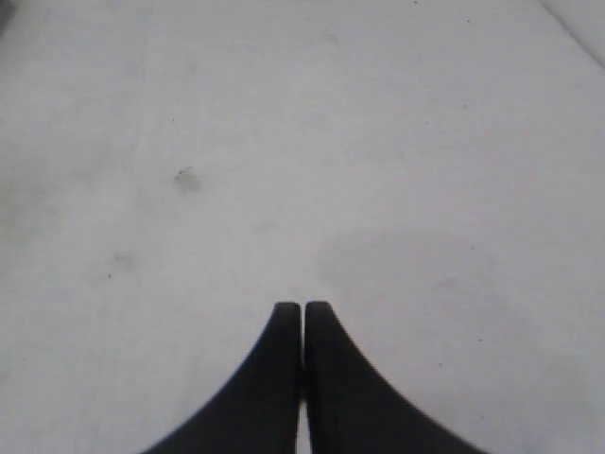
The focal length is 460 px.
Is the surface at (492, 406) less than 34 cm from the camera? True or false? true
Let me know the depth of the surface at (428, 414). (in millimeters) 204 mm
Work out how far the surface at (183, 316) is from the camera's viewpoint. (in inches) 8.9 in
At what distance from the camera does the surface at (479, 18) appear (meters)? 0.453 m
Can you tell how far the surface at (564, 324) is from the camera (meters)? 0.238 m
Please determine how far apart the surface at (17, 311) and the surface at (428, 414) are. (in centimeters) 19.6 cm
